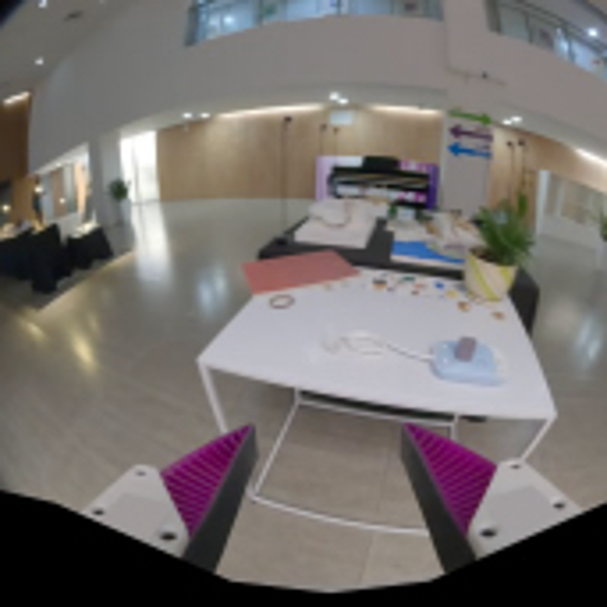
- Locate a white table with one point.
- (353, 356)
